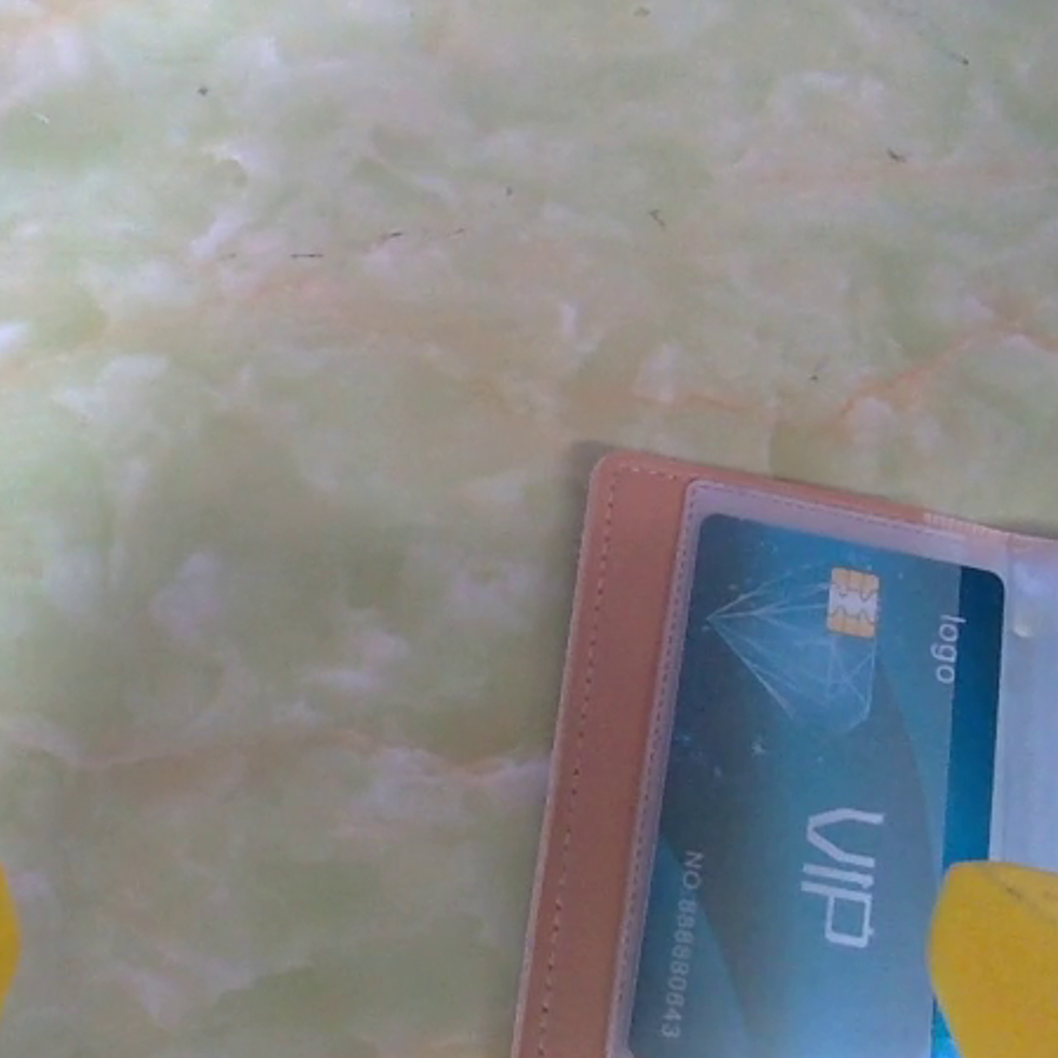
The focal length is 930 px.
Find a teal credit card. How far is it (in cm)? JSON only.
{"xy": [828, 755], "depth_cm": 15.0}
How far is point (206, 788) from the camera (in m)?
0.15
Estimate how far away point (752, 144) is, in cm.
18.4
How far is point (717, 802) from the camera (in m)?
0.15
